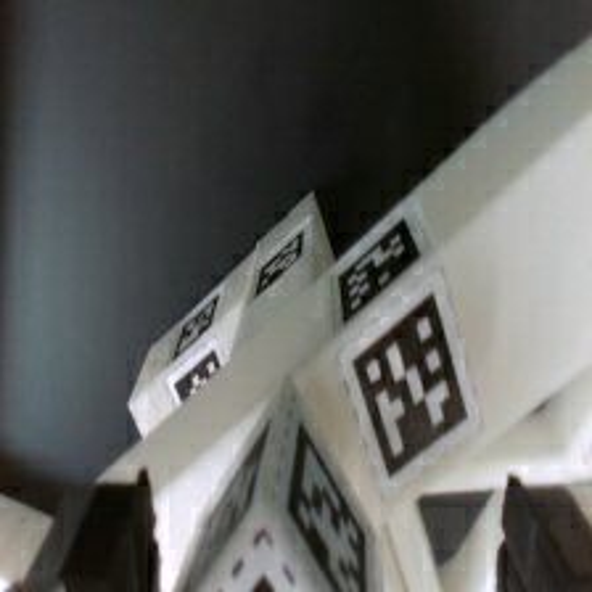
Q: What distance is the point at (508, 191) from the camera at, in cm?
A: It's 8.6 centimetres away.
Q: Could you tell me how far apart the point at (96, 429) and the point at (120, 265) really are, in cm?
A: roughly 5.4 centimetres
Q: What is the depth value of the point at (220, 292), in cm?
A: It's 18.9 centimetres away.
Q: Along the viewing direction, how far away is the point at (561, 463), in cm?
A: Close to 10.8 centimetres.
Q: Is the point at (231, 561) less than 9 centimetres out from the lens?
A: yes
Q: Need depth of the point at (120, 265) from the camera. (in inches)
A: About 7.8 inches from the camera.
